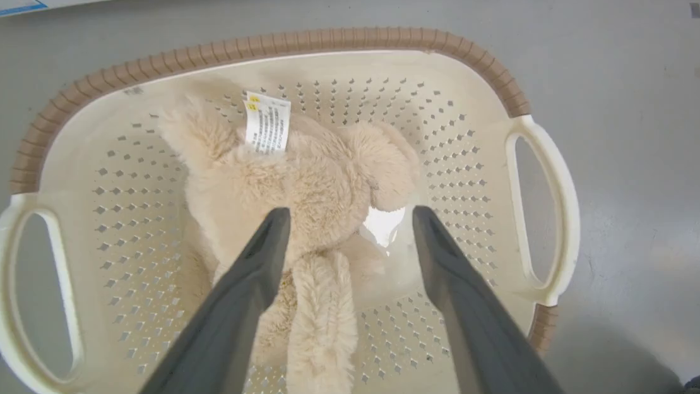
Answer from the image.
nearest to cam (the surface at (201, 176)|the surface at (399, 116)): surface at (201, 176)
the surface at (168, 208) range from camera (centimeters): 26.7
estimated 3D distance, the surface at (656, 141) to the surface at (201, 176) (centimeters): 50.7
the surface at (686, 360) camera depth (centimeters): 37.6
